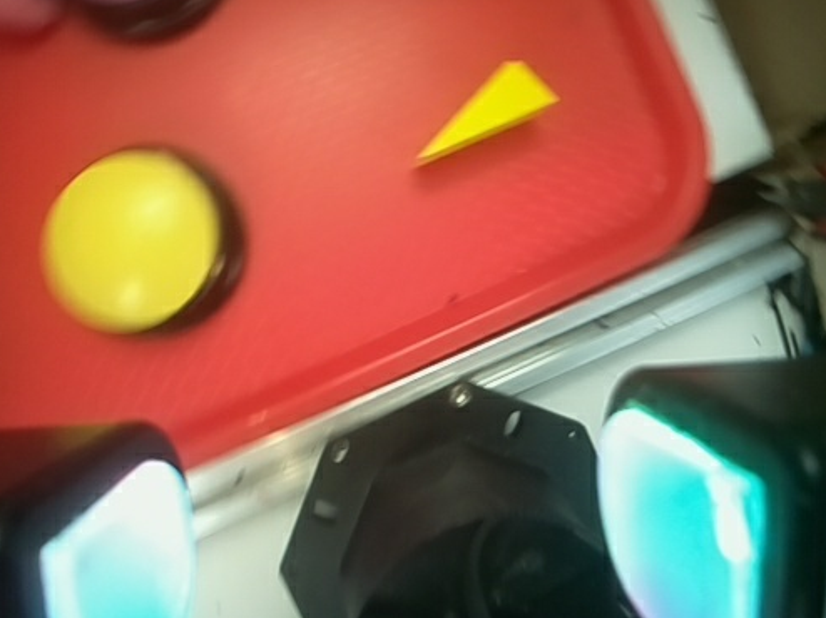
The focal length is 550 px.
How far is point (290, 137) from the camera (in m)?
0.27
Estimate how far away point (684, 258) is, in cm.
26.9
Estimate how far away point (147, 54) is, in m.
0.26
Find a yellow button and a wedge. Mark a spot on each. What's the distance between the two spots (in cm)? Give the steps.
Yellow button: pixel (127, 238), depth ≈ 22.8 cm
Wedge: pixel (489, 116), depth ≈ 24.5 cm
Gap across the image ≈ 16.3 cm
Depth gap = 24.5 − 22.8 = 1.7 cm
Distance = √(gap across the image² + depth gap²) = √(16.3² + 1.7²) = 16.4 cm
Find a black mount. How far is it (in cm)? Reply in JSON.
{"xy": [447, 521], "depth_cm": 19.4}
